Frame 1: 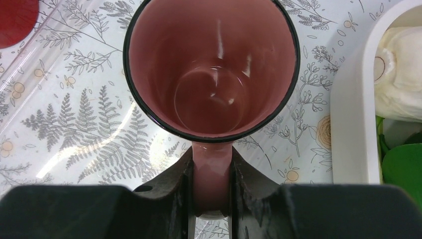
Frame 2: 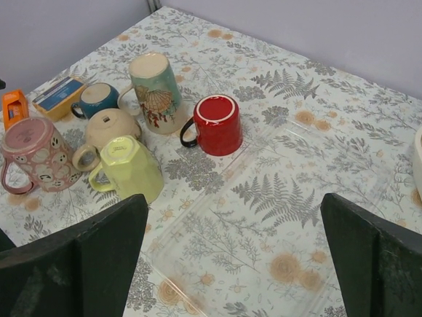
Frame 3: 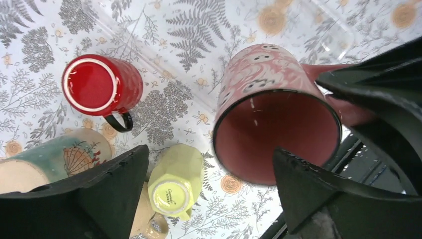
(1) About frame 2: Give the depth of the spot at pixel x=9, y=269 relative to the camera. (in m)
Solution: It's about 0.065 m away.
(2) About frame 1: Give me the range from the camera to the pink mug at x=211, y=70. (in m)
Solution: 0.160 m from the camera.
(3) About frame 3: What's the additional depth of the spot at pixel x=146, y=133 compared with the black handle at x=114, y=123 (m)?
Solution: About 0.066 m.
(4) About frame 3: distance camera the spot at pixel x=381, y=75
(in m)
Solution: About 0.135 m from the camera.
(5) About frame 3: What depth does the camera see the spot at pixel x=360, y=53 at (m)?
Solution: 0.361 m.
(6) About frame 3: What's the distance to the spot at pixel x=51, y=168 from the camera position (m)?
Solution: It's roughly 0.254 m from the lens.
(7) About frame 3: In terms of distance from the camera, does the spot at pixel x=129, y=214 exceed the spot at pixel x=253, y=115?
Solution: no
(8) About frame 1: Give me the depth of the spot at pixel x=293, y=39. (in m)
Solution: Depth: 0.106 m.
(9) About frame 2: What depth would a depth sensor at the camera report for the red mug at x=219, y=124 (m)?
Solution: I'd say 0.547 m.
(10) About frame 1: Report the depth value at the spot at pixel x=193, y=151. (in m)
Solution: 0.124 m.
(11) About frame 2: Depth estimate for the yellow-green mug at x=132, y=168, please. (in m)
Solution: Looks like 0.497 m.
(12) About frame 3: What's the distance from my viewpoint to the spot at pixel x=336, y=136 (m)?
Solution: Maybe 0.142 m.
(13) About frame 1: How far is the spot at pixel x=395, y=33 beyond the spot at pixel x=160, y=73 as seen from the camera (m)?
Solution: Around 0.027 m, I think.
